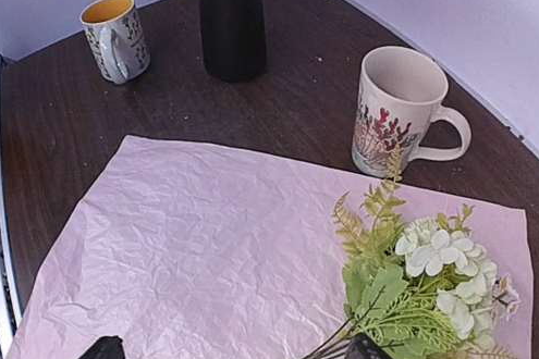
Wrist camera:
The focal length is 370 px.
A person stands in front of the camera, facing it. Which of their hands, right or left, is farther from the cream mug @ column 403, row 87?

right

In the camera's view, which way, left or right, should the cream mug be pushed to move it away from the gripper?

right

